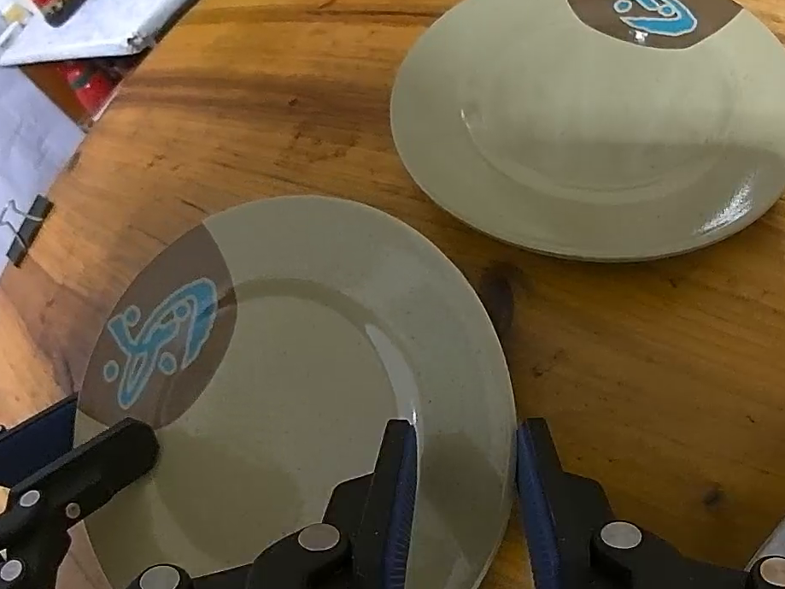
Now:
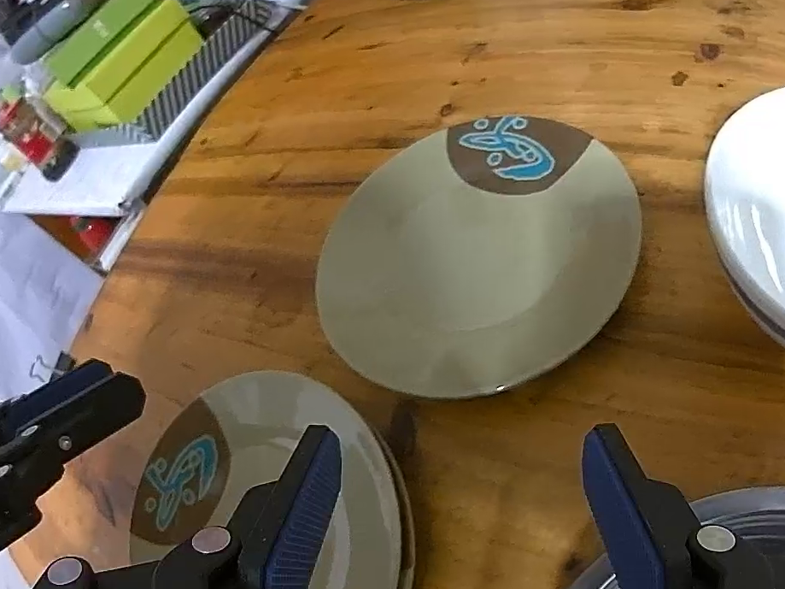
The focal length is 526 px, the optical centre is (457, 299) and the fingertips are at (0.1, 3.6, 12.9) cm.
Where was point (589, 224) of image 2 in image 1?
[743, 94]
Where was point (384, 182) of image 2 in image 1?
[480, 11]
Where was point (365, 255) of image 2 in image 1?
[454, 85]
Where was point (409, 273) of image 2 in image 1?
[513, 110]
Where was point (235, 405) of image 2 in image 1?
[250, 243]
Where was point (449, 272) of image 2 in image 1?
[566, 117]
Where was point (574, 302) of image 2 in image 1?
[725, 178]
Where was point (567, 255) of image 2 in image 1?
[716, 124]
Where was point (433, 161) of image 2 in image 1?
out of view
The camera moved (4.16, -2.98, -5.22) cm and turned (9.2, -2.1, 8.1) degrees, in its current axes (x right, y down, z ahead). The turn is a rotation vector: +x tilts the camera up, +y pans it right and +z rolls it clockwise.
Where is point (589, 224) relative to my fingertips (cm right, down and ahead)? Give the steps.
In image 1: (743, 94)
Lens distortion: too large to triangulate
Estimated depth ≈ 21.4 cm
Right of the camera = (x - centre x) · depth / focal length = (589 - 457) · 21.4 / 526 = 5.4 cm
Down from the camera = (y - centre y) · depth / focal length = (224 - 299) · 21.4 / 526 = -3.1 cm
From the fingertips = (right, down, depth) - fingertips = (5.4, -3.1, 21.4) - (0.1, 3.6, 12.9) = (5.3, -6.7, 8.5) cm
Between the fingers? no
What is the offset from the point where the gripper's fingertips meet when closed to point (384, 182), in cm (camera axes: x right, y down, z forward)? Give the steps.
In image 1: (480, 11)
Lens distortion: noticeable, but triangulation still works here
Corrected for the turn = (480, 11) rotated by (-9.2, 2.1, -8.1) degrees = (465, 111)
Disparity in x = 465 - 384 = 81 px
Pixels from centre = 465 - 457 = 8 px
Depth = (focal length · move right - pixels from centre · move ahead) / disparity = (526 · 4.16 - 8 · (-5.22)) / 81 = (2188.16 - (-41.76)) / 81 = 2229.92 / 81 = 27.5 cm
Right of the camera ≈ -3.9 cm
Down from the camera ≈ -6.3 cm
From the fingertips = (right, down, depth) - fingertips = (-3.9, -6.3, 27.5) - (0.1, 3.6, 12.9) = (-4.0, -9.9, 14.6) cm
Between the fingers? no
